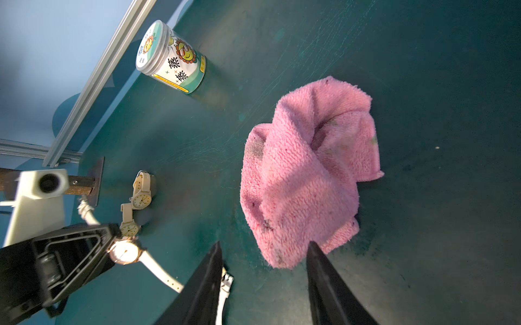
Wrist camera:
Report the horizontal and vertical correction that brings the gripper in line with the crumpled pink cloth seen at [307, 175]. (Unit: inches) Roughly is fine. Count right and down as positive. Answer: (1, -1)
What is the distance between the camera and the crumpled pink cloth seen at [307, 175] in inches? Roughly is fine. Answer: 5
By how much, and which way, is the dial seen at [123, 252] off to the side of the gripper in inches? Roughly is fine. Count right as positive. Answer: -6
Would the gripper still be short of the dial seen at [123, 252] after advancing 1.5 inches in the direction it points? Answer: Yes
